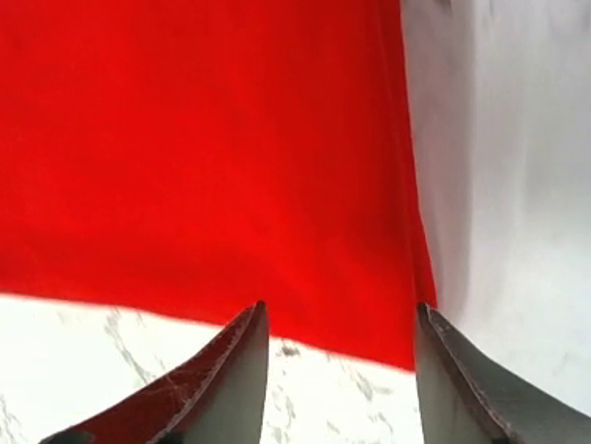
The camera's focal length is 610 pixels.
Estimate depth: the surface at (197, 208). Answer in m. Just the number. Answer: 0.211
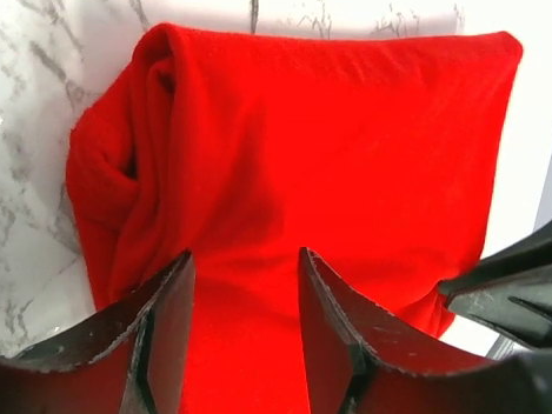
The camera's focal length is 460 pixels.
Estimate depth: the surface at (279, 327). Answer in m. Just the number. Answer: 0.183
